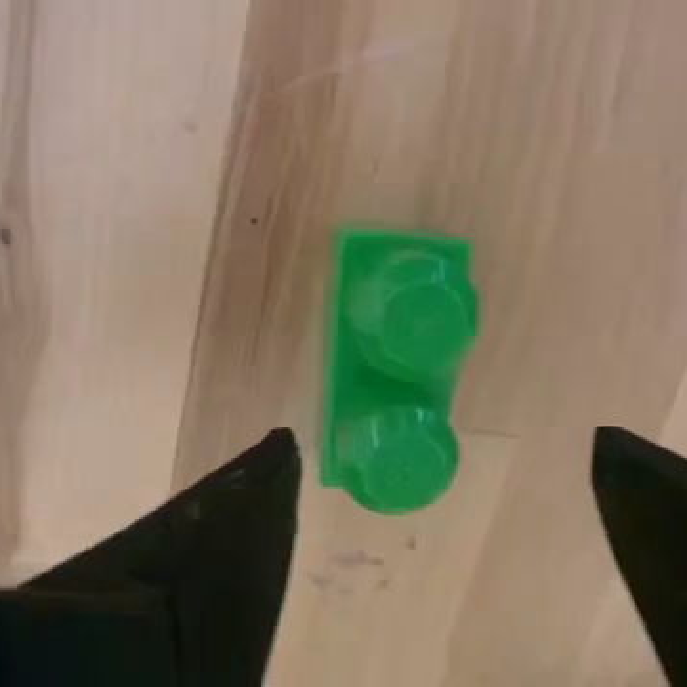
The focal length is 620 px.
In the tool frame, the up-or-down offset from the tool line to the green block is 24 mm up.
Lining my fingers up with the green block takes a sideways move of 7 mm to the left.
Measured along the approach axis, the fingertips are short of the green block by 18 mm.
